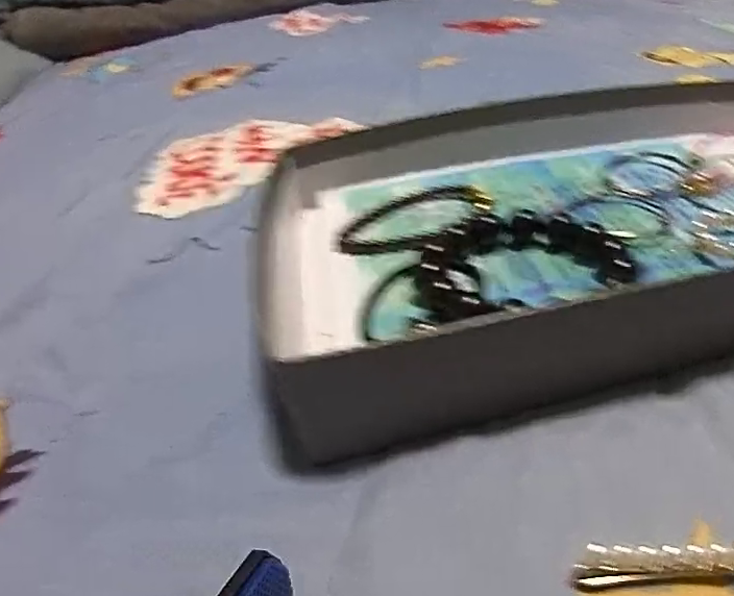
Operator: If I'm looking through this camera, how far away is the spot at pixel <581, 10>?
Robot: ~813 mm
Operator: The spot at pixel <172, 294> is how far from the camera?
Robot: ~273 mm
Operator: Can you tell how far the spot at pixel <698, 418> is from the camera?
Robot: ~156 mm
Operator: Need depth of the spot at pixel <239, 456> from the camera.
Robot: ~182 mm
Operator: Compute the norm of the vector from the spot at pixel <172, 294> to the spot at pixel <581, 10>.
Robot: ~771 mm
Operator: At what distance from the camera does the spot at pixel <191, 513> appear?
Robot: ~163 mm
